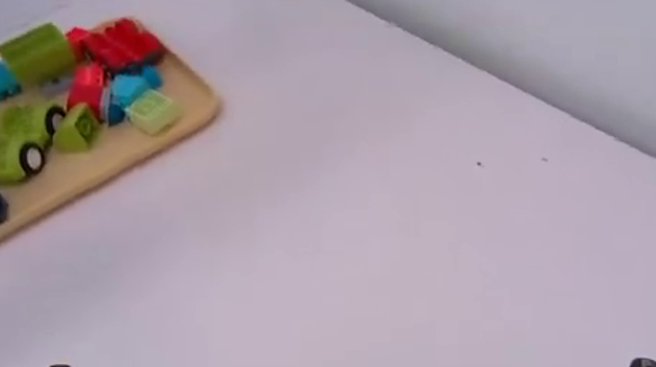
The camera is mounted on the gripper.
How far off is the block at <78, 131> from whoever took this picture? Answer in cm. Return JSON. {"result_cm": 49.8}
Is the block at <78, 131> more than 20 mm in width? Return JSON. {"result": true}
